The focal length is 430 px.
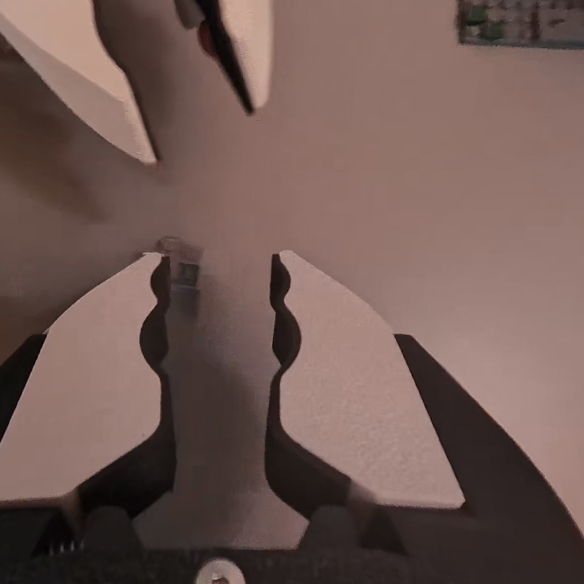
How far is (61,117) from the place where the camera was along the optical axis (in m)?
0.196

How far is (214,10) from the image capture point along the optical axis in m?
0.116

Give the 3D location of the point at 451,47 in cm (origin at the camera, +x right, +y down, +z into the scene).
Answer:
(7.5, -12.0, 22.6)

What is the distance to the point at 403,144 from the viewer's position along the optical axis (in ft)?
0.704

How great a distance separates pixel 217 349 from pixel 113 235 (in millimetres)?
73

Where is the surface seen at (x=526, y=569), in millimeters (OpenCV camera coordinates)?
(29, 35, 61)

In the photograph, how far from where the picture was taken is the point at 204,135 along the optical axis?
20.3 centimetres

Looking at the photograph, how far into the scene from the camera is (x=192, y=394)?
0.601 ft

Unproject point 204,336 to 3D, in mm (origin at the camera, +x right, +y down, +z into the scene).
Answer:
(-41, 20, 188)

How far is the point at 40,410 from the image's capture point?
70 millimetres

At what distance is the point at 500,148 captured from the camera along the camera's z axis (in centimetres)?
22.0

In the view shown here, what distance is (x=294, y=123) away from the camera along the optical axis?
0.688 ft

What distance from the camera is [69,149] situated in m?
0.194
